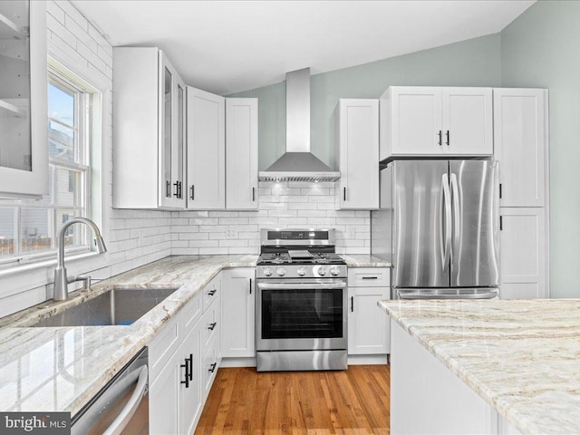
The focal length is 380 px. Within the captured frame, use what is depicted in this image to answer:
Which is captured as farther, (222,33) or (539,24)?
(539,24)

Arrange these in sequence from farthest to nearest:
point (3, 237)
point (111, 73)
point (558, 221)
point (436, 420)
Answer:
point (558, 221), point (111, 73), point (3, 237), point (436, 420)

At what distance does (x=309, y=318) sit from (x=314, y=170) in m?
1.34

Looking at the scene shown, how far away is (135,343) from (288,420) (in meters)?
1.65

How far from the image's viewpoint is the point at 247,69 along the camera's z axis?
3486 millimetres

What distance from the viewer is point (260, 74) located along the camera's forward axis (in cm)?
367

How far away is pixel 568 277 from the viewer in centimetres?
312

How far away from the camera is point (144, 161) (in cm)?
262

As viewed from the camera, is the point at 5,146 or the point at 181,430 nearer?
the point at 5,146

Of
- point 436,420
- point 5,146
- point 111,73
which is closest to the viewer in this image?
point 5,146

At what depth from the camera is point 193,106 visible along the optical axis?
11.1 ft

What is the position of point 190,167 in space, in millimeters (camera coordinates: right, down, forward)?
(-883, -448, 3369)

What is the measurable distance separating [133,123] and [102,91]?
27 cm

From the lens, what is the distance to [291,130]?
3.82 meters

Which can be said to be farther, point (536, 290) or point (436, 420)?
point (536, 290)

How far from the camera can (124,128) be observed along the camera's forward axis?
2.62m

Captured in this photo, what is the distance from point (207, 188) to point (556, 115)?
10.2ft

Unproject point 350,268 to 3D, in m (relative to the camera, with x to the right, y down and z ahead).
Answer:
(0.53, 0.45, 3.33)

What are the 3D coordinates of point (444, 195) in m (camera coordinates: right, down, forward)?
(1.30, -0.19, 3.17)

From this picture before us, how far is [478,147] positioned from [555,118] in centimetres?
65

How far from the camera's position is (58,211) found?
213 cm

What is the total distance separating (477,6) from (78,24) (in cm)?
308

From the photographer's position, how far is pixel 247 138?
12.0ft
